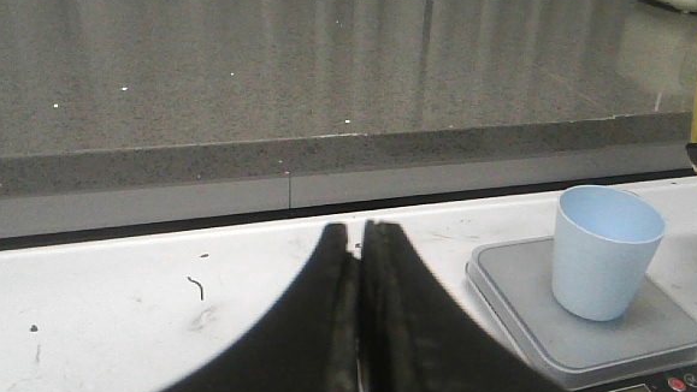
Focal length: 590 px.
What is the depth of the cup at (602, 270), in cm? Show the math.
Actual span ≈ 10.1 cm
Opposite edges: (595, 320), (615, 189)
Span in the image = √((615 - 595)² + (320 - 189)²) = 133 px
Distance = focal length × actual span / span in the image = 590 × 10.1 / 133 = 44.8 cm
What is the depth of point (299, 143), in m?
0.589
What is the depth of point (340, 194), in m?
0.636
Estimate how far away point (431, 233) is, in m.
0.615
